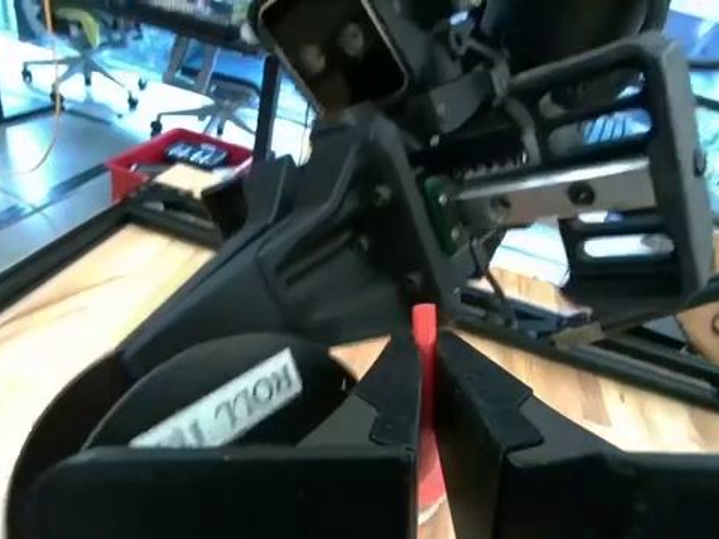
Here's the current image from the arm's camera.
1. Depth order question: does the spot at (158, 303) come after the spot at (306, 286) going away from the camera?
Yes.
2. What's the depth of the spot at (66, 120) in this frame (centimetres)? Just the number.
264.2
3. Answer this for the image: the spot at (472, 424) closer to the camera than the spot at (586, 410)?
Yes.
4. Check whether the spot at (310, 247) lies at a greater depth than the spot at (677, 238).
Yes.
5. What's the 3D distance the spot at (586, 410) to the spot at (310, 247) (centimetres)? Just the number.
45.9
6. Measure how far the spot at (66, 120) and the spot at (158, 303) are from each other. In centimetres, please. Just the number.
270.6
